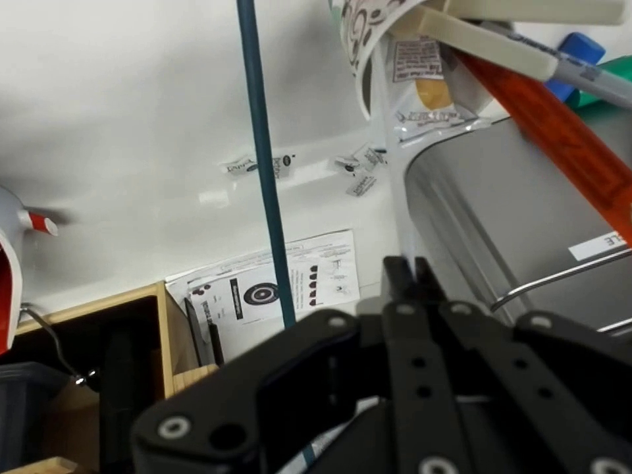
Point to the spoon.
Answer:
[399,187]

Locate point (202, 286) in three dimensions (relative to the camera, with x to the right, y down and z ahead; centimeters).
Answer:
(-12.0, 5.2, 50.9)

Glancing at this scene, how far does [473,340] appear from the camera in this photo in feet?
0.357

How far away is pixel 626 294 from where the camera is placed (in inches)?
13.12

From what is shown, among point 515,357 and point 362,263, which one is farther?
point 362,263

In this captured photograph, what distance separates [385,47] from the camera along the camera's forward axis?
244 mm

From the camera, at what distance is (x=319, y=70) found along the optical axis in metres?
0.365

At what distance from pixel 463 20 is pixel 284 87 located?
0.173 m

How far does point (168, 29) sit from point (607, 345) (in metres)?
0.302

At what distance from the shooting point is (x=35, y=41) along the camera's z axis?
295 millimetres

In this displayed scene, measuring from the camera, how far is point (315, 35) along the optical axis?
1.124 feet

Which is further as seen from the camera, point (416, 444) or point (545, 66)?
point (545, 66)

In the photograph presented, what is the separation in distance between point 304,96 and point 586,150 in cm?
21.7

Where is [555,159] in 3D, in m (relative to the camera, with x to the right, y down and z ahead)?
(0.117, -0.038, 0.235)

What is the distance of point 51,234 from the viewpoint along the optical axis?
0.379 metres

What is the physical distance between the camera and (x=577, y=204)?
1.256 ft

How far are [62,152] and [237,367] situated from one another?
1.055 feet

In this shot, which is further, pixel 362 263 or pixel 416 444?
pixel 362 263
